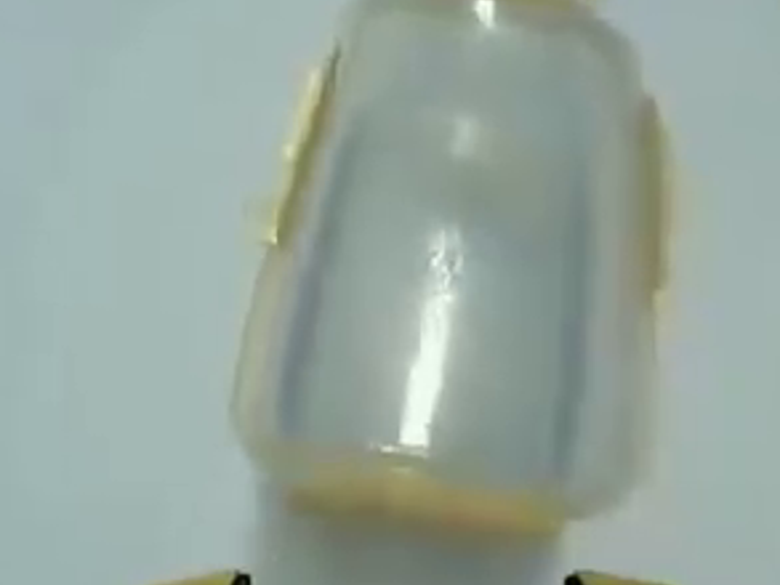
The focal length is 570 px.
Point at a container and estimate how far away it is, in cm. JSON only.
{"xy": [451, 339], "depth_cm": 21.5}
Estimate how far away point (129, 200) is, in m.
0.229
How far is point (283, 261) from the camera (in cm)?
22.2
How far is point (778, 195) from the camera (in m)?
0.244
